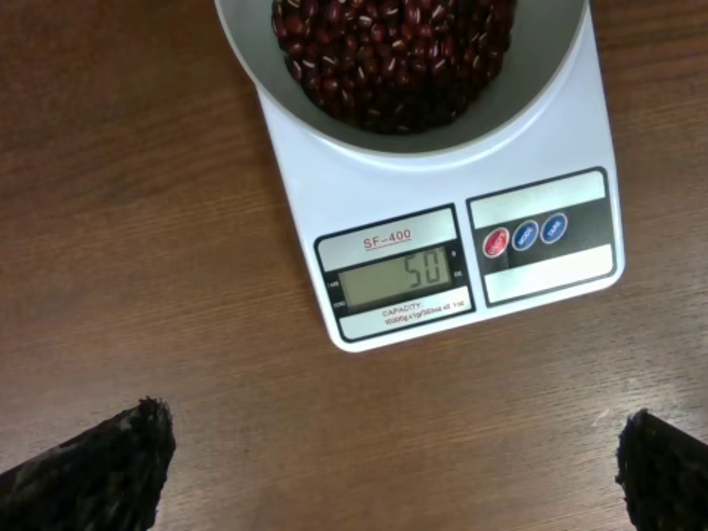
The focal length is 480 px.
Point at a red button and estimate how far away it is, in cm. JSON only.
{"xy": [497, 241], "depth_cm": 23.0}
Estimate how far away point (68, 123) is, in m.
0.230
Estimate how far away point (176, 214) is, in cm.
23.9
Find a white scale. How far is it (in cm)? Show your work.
Position in the image: (455, 241)
Endpoints: (297, 225), (611, 145)
Apparent size = √((611 - 297)² + (225 - 145)²) = 324 px
Real size ≈ 15.1 cm
Depth = focal length · real size / apparent size = 480 · 15.1 / 324 = 22.4 cm
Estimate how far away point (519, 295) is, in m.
0.239
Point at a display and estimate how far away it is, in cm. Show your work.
Position in the image: (415, 272)
Endpoints: (344, 291), (446, 264)
Apparent size = √((446 - 344)² + (291 - 264)²) = 106 px
Real size ≈ 5.1 cm
Depth = focal length · real size / apparent size = 480 · 5.1 / 106 = 23.1 cm
